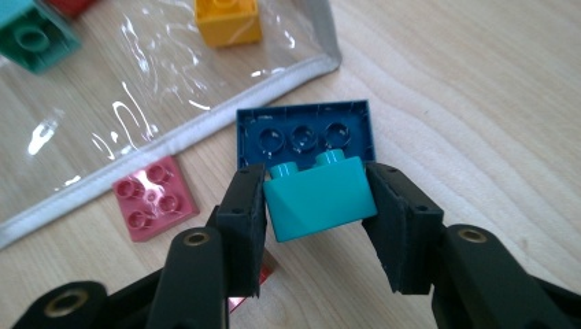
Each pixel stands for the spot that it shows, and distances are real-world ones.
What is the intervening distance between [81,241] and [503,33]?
248 mm

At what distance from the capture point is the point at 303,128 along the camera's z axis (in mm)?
144

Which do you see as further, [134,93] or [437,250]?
[134,93]

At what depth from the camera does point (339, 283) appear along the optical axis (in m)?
0.137

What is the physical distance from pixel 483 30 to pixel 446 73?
0.035m

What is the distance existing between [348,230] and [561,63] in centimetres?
14.4

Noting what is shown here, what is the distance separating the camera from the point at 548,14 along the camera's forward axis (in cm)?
16.4

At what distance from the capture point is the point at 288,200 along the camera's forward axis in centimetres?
8.9

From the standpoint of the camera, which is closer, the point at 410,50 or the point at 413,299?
the point at 413,299

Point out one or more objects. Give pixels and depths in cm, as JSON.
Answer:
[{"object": "larger brick", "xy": [306, 132], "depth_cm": 14.5}, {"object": "two-stud brick", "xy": [319, 199], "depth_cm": 8.9}, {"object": "flat four-stud plate", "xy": [151, 198], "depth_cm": 14.1}, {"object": "square brick", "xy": [226, 22], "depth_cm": 14.7}, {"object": "table", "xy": [480, 103], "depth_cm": 15.4}]

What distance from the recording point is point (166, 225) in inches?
5.46

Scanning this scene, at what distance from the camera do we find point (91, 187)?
0.489 ft

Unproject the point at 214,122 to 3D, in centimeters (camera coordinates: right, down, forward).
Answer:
(-3.9, -2.1, 15.2)

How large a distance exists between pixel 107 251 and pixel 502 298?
6.27 inches

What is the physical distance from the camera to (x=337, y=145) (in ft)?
0.457

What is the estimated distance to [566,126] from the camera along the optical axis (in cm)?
14.9

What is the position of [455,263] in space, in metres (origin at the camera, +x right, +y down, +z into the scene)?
(0.034, 0.020, 0.061)

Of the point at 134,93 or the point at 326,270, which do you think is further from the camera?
the point at 134,93
